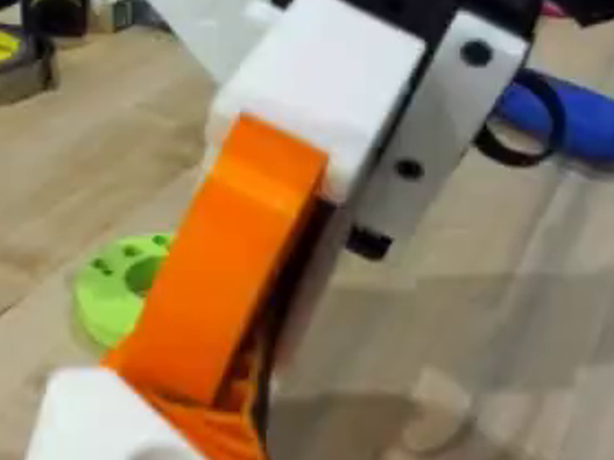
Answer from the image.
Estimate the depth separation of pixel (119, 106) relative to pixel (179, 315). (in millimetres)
485 mm
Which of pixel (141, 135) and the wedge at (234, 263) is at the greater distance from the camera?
Pixel (141, 135)
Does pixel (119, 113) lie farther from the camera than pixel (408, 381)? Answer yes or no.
Yes
